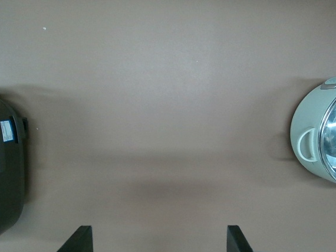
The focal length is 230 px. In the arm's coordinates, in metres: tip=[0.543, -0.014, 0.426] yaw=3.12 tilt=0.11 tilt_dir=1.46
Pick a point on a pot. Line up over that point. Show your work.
Pot: at (307, 142)
Going straight down, the gripper lands at: (172, 135)
Gap right in the image ≈ 0.288 m
Gap up in the image ≈ 0.000 m
Image right, in the arm's axes = (cos(yaw), sin(yaw)) = (cos(3.12), sin(3.12)) = (-1.000, 0.022)
Image up, in the arm's axes = (-sin(yaw), cos(yaw)) = (-0.022, -1.000)
Move = gap right × image right + gap up × image up = 0.288 × (-1.000, 0.022) + 0.000 × (-0.022, -1.000) = (-0.288, 0.006) m
Goal = tip + move = (0.543, -0.014) + (-0.288, 0.006) = (0.255, -0.008) m
Distance to move = √((-0.288)² + 0.006²) = 0.288 m
Lined up before the move (within 0.02 m)? 0.288 ≥ 0.02, so no
